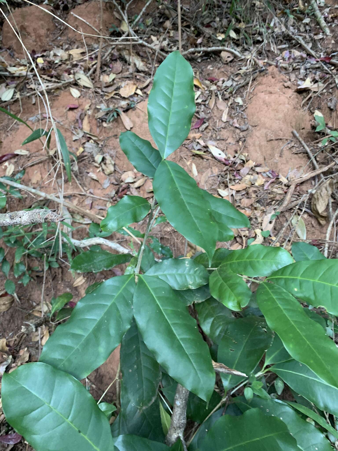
Determine whether pixel (247, 331) or the glossy green leaf at (173, 335) is closer to the camera. -> the glossy green leaf at (173, 335)
Determine whether the branching twig at (98, 242) or the dead twig at (298, 182) is closer to the camera. -> the branching twig
Determine whether the leaf midrib at (171, 326) or the plant stem at (145, 237) is closer to the camera. -> the leaf midrib
Determine whether pixel (296, 128) or the thin dry stick at (43, 285) is closer to the camera. -> the thin dry stick at (43, 285)
Determine whether pixel (232, 94) or pixel (173, 312) is closer to the camera. -> pixel (173, 312)
